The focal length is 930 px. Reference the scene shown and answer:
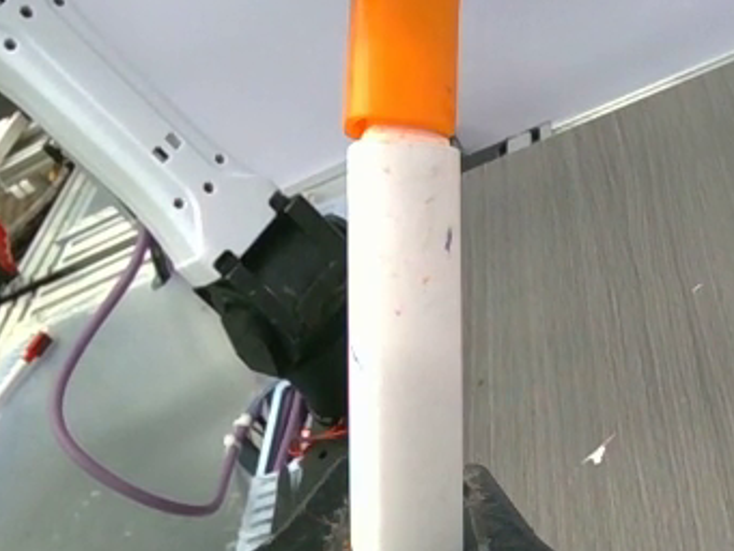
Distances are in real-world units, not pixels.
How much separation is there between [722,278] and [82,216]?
0.850 meters

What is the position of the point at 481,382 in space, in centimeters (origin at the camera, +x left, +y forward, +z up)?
(-7.2, 57.3, -6.7)

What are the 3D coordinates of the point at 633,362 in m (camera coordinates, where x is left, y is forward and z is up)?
(-0.151, 0.515, -0.049)

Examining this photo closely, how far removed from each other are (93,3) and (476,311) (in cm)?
41.7

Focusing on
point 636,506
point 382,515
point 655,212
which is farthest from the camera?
point 655,212

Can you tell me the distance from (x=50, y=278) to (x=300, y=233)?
0.633 metres

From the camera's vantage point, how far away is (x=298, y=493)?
581 mm

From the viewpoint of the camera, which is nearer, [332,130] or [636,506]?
[636,506]

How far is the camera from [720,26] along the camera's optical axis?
29.23 inches

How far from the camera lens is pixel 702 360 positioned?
489mm

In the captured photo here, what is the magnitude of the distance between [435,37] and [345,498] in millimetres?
58

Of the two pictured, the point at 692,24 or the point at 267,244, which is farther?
the point at 692,24

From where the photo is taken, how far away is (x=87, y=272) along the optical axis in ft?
3.386

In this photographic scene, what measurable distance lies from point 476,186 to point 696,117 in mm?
175

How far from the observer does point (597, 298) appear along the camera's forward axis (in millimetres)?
570

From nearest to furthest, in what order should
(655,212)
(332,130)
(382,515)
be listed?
(382,515)
(655,212)
(332,130)

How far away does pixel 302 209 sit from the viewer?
0.529m

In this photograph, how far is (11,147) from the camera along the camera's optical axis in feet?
4.789

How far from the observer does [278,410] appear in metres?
0.651

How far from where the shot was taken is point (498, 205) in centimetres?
70.5

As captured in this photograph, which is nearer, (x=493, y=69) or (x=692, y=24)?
(x=692, y=24)

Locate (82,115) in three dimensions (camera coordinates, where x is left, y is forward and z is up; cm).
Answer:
(14.1, 48.5, 7.9)

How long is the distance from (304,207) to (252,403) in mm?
199
